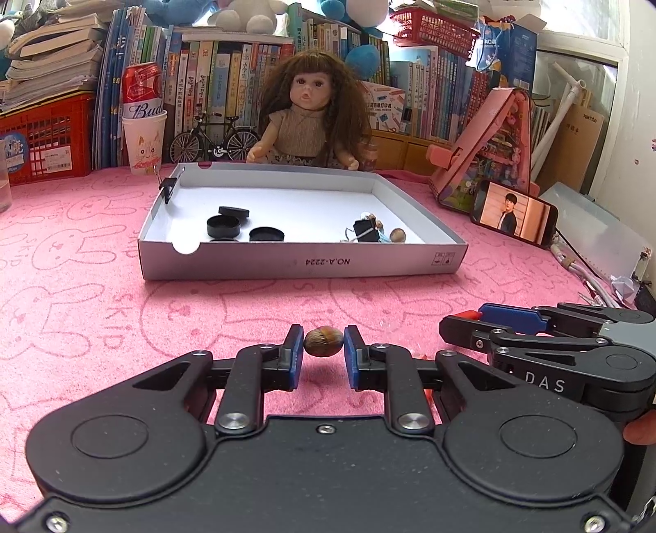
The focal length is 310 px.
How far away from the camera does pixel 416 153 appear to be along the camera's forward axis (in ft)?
2.066

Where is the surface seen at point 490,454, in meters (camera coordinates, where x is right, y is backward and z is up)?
(0.032, -0.044, -0.038)

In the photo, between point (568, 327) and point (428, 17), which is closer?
point (568, 327)

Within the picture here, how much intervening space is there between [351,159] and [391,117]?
0.692ft

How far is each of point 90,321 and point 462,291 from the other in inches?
12.64

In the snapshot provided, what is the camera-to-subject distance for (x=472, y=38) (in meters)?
0.560

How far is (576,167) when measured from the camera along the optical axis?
0.587 m

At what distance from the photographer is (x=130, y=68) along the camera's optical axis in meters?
0.322

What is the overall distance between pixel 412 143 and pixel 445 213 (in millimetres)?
223

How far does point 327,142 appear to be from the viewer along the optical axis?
0.478 m

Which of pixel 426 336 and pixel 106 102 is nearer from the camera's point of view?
pixel 426 336

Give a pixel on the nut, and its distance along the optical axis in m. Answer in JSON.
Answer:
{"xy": [323, 347], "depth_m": 0.150}

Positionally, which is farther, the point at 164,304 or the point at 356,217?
the point at 356,217

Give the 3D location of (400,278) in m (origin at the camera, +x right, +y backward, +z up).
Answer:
(0.070, -0.283, -0.019)

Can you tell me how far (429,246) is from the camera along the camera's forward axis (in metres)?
0.274

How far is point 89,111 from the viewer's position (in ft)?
1.194

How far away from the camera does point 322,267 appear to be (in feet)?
0.819

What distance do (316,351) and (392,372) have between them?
71 mm
